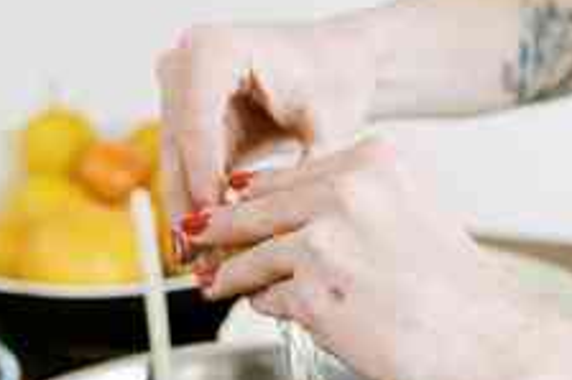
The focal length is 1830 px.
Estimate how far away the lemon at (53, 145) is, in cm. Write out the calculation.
Opposite edges: (19, 133), (97, 133)
Physical size ≈ 5.4 cm
Apparent size = 97 - 19 = 78 px
Distance from the camera = focal length · physical size / apparent size = 1830 · 5.4 / 78 = 126.7 cm
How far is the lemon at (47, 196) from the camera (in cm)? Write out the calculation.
Opposite edges: (3, 198), (90, 198)
Physical size ≈ 5.8 cm
Apparent size = 90 - 3 = 87 px
Distance from the camera = focal length · physical size / apparent size = 1830 · 5.8 / 87 = 122.0 cm
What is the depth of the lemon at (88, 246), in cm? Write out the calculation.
Opposite edges: (22, 253), (138, 253)
Physical size ≈ 7.3 cm
Apparent size = 138 - 22 = 116 px
Distance from the camera = focal length · physical size / apparent size = 1830 · 7.3 / 116 = 115.2 cm
